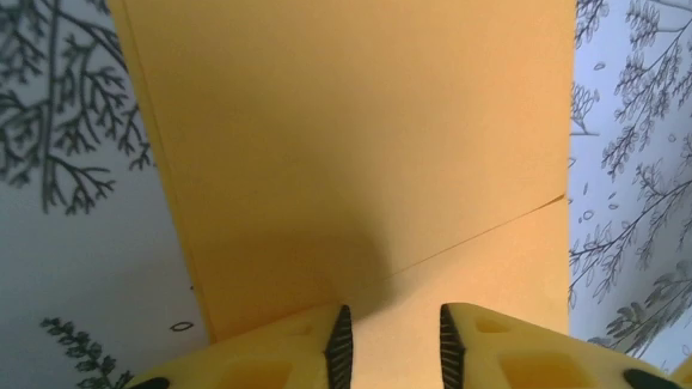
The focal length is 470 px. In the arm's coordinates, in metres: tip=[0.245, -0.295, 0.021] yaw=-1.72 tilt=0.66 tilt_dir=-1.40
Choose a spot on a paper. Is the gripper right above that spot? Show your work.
Paper: pixel (346, 70)
Where the gripper would land: (378, 309)
Offset right in the picture ≈ -0.007 m
Offset up in the picture ≈ 0.051 m
Picture right, in the arm's axes = (cos(yaw), sin(yaw)) = (cos(-1.72), sin(-1.72)) = (-0.149, -0.989)
Picture up, in the arm's axes = (-sin(yaw), cos(yaw)) = (0.989, -0.149)
Move = offset right · picture right + offset up · picture up = -0.007 · (-0.149, -0.989) + 0.051 · (0.989, -0.149) = (0.051, -0.001) m
Goal = tip + move = (0.245, -0.295) + (0.051, -0.001) = (0.296, -0.296) m
Length of the move = √(0.051² + (-0.001)²) = 0.051 m
Lined up (within 0.02 m)? 0.051 ≥ 0.02, so no
